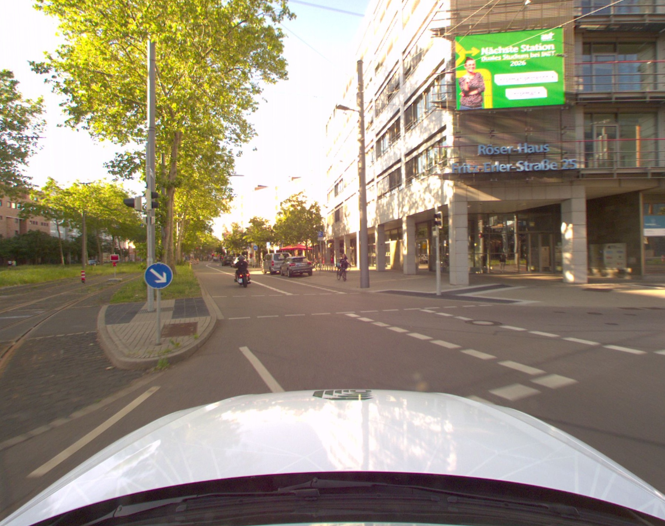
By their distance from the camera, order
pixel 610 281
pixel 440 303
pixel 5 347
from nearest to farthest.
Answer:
pixel 5 347 → pixel 440 303 → pixel 610 281

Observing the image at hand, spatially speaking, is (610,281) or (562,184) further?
(562,184)

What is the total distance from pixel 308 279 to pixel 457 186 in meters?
9.04

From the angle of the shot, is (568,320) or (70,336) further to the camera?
(568,320)

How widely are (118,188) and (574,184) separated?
73338 mm

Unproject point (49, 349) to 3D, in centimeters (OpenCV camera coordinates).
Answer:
(-436, 130, 562)

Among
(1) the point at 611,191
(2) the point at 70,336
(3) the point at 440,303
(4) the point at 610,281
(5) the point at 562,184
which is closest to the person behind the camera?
(2) the point at 70,336

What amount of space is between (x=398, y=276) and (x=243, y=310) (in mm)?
11953

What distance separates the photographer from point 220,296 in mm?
11328

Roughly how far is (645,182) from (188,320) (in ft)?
69.3

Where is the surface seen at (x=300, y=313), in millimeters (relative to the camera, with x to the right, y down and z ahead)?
(-696, 1119, 8045)

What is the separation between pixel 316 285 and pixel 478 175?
9.01m

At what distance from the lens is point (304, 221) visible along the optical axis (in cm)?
4152

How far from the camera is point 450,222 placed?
1691 cm

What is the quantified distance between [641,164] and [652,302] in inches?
343

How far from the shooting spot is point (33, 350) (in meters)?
5.59

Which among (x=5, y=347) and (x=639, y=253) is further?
(x=639, y=253)

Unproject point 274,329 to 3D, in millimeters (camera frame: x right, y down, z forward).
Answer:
(-1012, 1158, 6378)

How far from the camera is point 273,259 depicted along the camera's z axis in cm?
3078

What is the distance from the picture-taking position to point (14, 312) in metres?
9.81

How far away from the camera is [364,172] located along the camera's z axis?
1729 cm

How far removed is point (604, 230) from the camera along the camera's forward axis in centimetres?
1918

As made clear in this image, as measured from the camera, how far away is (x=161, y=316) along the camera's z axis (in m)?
7.51
